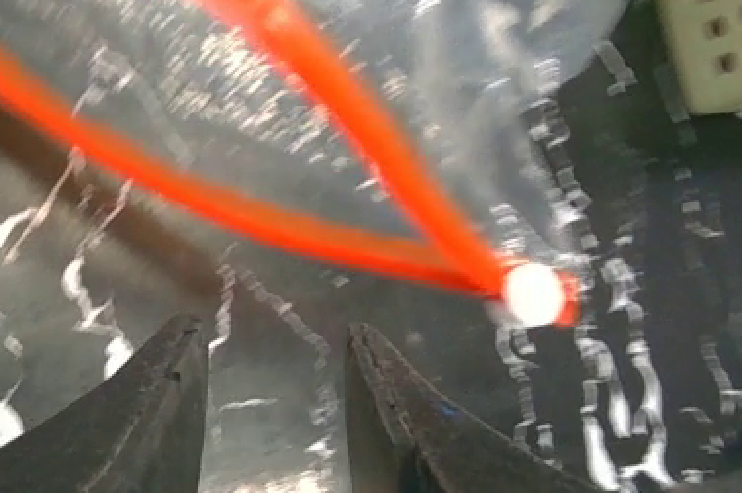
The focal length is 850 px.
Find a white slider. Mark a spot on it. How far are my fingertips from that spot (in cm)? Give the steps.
Where the fingertips would meet: pixel (270, 342), depth ≈ 14.9 cm
White slider: pixel (533, 292), depth ≈ 21.0 cm
Forward = object depth - fingertip depth = 21.0 - 14.9 = 6.1 cm
Right of the fingertips ≈ 6.4 cm
Down from the fingertips ≈ -0.5 cm
Total distance = √(forward² + right² + down²) = √(6.1² + 6.4² + (-0.5)²) = 8.9 cm
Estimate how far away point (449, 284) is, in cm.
27.6
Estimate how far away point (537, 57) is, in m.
0.316
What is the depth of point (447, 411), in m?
0.104
